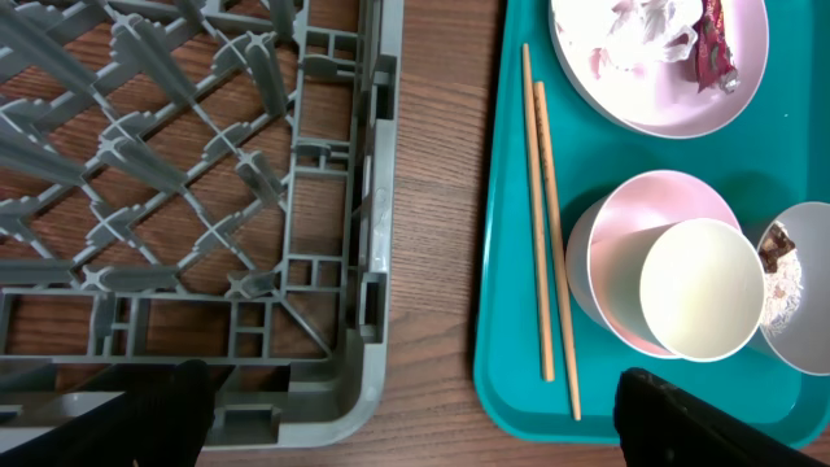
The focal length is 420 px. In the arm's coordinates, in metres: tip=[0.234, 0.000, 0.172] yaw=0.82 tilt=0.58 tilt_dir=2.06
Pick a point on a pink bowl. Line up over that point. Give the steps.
Pink bowl: pixel (664, 199)
Where the gripper would land: (371, 333)
Offset right in the picture: about 0.206 m
Offset up in the picture: about 0.078 m
Picture right, in the arm's axes = (cos(yaw), sin(yaw)) = (cos(0.82), sin(0.82)) = (0.682, 0.731)
Picture up, in the arm's axes = (-sin(yaw), cos(yaw)) = (-0.731, 0.682)
Move = offset right * picture right + offset up * picture up = 0.206 * (0.682, 0.731) + 0.078 * (-0.731, 0.682) = (0.083, 0.204) m
Goal = tip + move = (0.234, 0.000) + (0.083, 0.204) = (0.317, 0.204) m
Length of the move = sqrt(0.083^2 + 0.204^2) = 0.220 m
Lined up before moving (within 0.02 m)? 0.220 >= 0.02, so no
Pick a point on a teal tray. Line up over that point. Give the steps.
Teal tray: pixel (761, 160)
Where the gripper would land: (371, 333)
Offset right in the picture: about 0.334 m
Offset up in the picture: about 0.124 m
Picture right, in the arm's axes = (cos(yaw), sin(yaw)) = (cos(0.82), sin(0.82)) = (0.682, 0.731)
Picture up, in the arm's axes = (-sin(yaw), cos(yaw)) = (-0.731, 0.682)
Move = offset right * picture right + offset up * picture up = 0.334 * (0.682, 0.731) + 0.124 * (-0.731, 0.682) = (0.137, 0.329) m
Goal = tip + move = (0.234, 0.000) + (0.137, 0.329) = (0.371, 0.329) m
Length of the move = sqrt(0.137^2 + 0.329^2) = 0.356 m
Lined up before moving (within 0.02 m)? 0.356 >= 0.02, so no
